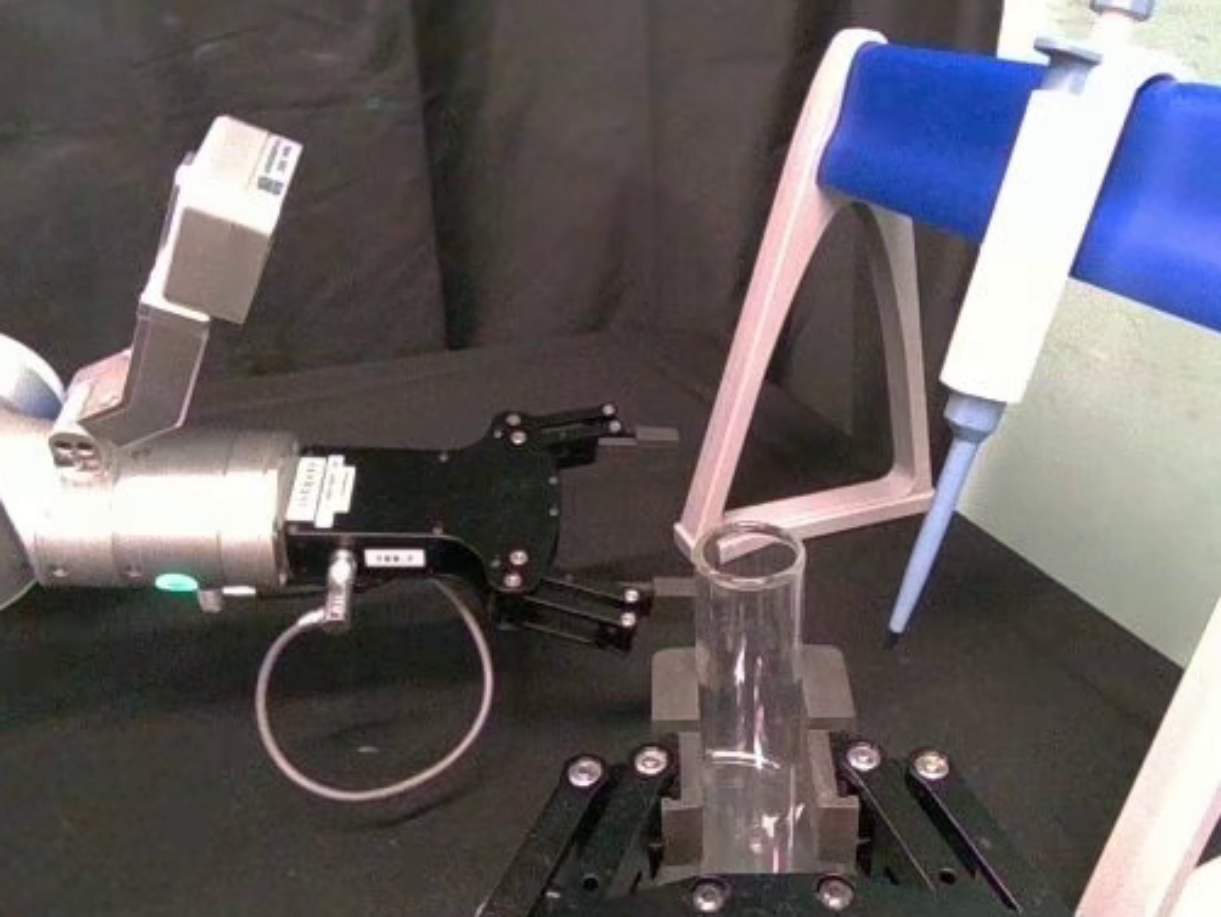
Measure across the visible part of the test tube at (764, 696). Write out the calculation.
Physical size: about 1.6 cm
Edge pixels: (700, 698), (804, 695)
Apparent size = sqrt((804 - 700)^2 + (698 - 695)^2) = 104 px
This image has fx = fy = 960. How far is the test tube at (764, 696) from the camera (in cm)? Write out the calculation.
Distance = focal length * physical size / apparent size = 960 * 1.6 / 104 = 14.8 cm
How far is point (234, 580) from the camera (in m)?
0.33
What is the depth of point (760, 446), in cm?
64.9
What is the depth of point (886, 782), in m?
0.14
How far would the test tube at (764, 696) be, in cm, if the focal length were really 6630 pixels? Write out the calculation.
Distance = focal length * physical size / apparent size = 6630 * 1.6 / 104 = 102.0 cm
